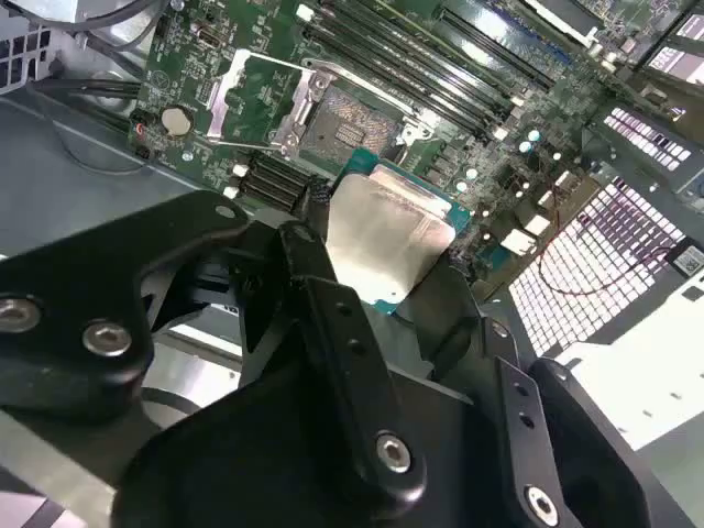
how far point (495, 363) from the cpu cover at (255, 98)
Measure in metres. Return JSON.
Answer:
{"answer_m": 0.264}
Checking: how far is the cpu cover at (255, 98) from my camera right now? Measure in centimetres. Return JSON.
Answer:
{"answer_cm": 30.2}
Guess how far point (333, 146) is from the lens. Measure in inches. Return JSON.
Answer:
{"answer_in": 12.5}
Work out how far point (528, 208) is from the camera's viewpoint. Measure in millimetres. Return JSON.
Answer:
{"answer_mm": 330}
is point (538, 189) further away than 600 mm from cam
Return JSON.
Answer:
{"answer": false}
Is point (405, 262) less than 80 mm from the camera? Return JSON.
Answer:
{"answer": false}
